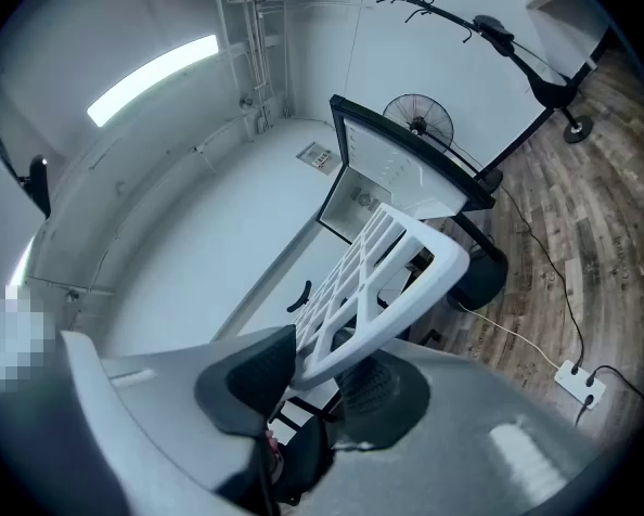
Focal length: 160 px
Could you estimate how far point (419,197) is from the camera? Tell me briefly.
Answer:
About 0.49 m from the camera.
Between point (203,234) and the fridge at (400,172), what's closest to the camera? Tell me briefly.
Answer:
The closer one is the fridge at (400,172).
Distance from camera to point (333,140): does it exceed 1 m? (Y/N)
Answer:
Y
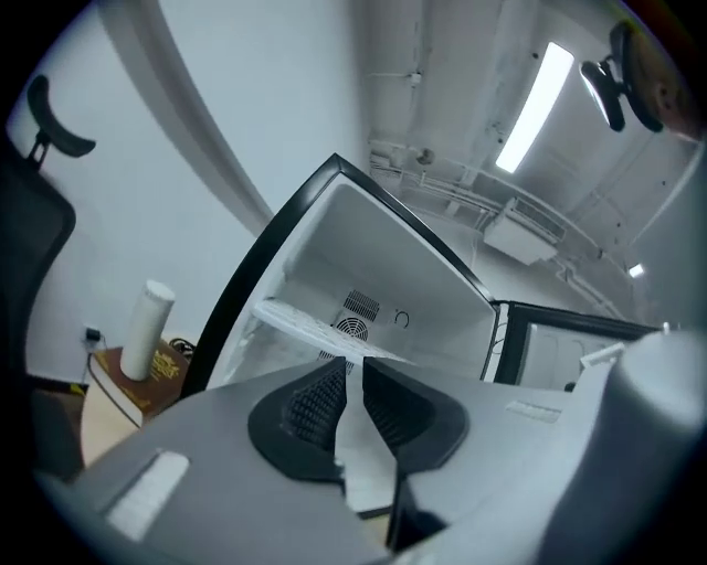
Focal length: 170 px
Could you estimate how far point (350,321) is from the camera? Tell me briefly.
Answer:
About 0.37 m from the camera.
Between point (346,236) and point (436,213), what's closest to the camera? Tell me briefly.
Answer:
The closer one is point (346,236).
Distance from camera to point (397,168): does it exceed 1 m? (Y/N)
Answer:
Y
